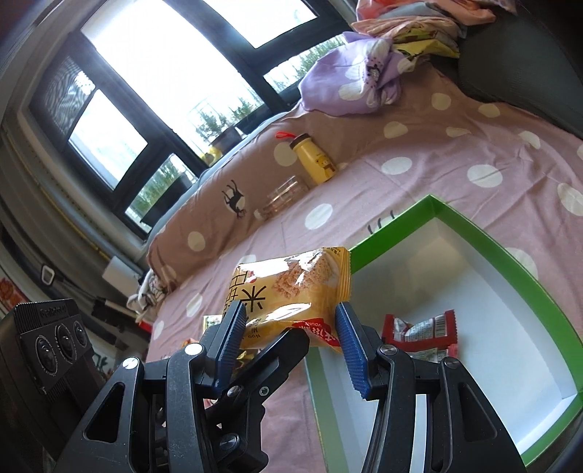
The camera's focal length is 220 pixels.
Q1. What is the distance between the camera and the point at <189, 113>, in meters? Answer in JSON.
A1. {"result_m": 1.043}

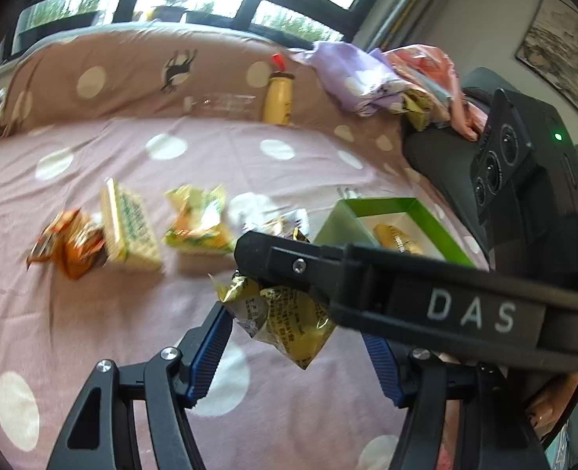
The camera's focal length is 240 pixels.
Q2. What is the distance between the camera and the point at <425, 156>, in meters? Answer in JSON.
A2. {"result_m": 0.754}

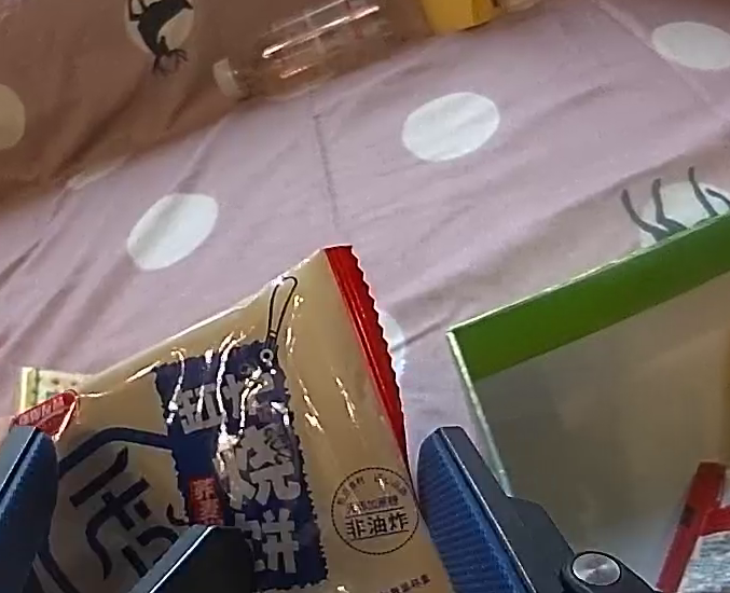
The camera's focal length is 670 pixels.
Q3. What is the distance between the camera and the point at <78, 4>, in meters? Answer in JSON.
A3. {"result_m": 0.530}

